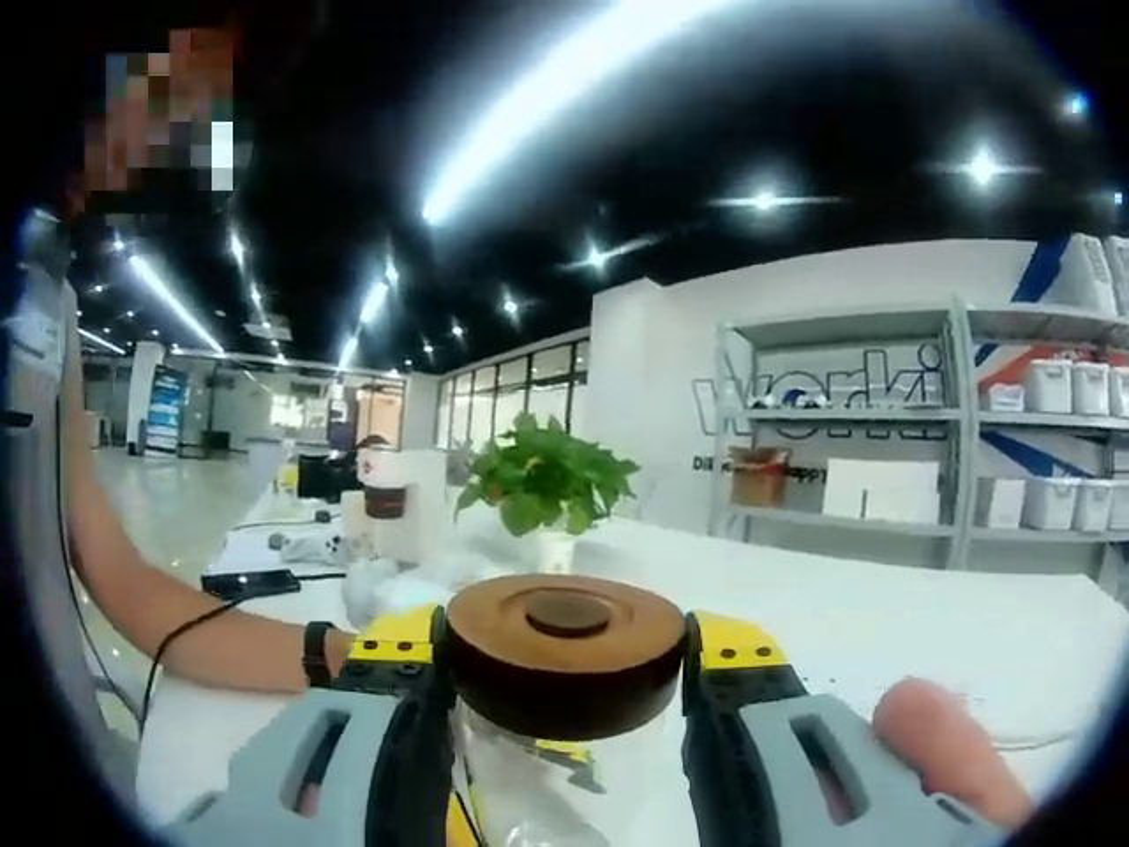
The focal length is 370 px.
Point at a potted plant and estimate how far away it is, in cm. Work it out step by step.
Position in the image: (551, 484)
Opposite edges: (486, 445), (596, 521)
Apparent span = √((596 − 486)² + (521 − 445)²) = 134 px
Actual span ≈ 27.7 cm
Depth = focal length × actual span ÷ apparent span = 370 × 27.7 ÷ 134 = 76.5 cm
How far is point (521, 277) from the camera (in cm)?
363.7
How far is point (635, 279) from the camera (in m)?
3.51
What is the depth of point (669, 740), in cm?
22.7
